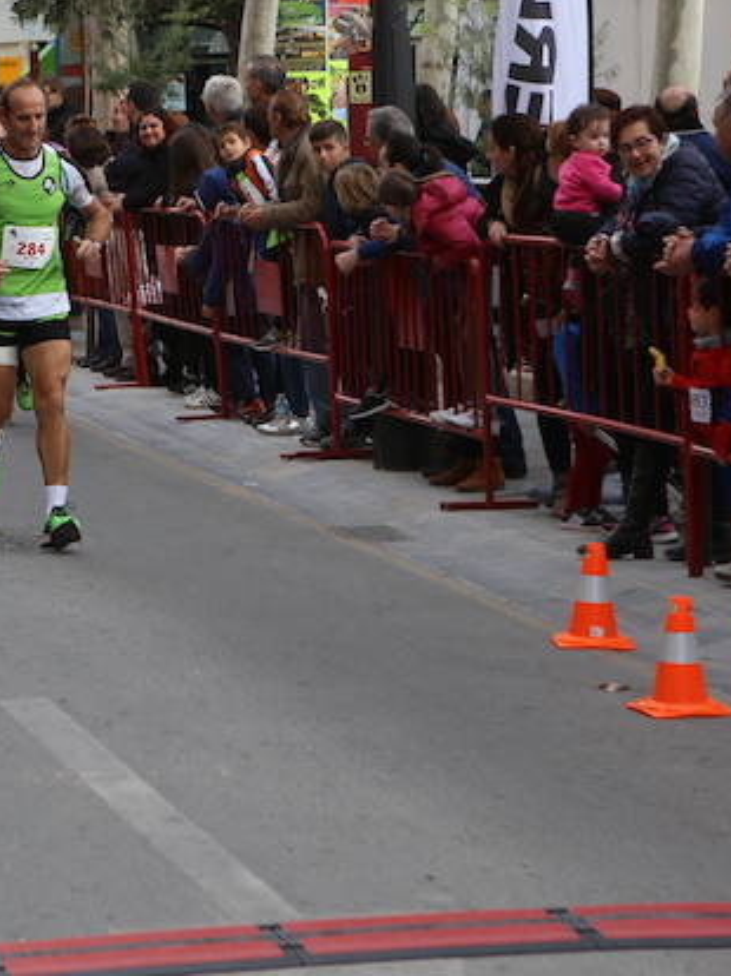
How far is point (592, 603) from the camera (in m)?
9.281
